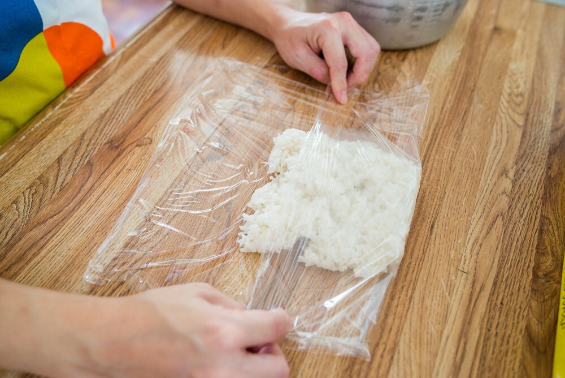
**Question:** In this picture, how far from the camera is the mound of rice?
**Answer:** 21.6 inches

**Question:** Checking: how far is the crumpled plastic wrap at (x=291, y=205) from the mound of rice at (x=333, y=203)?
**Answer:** 1.5 inches

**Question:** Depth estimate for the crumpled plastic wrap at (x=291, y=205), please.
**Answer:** 21.5 inches

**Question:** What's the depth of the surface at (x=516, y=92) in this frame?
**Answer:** 26.9 inches

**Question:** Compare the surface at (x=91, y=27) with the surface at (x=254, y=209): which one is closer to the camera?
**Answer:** the surface at (x=254, y=209)

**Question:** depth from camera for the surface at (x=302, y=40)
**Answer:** 26.2 inches

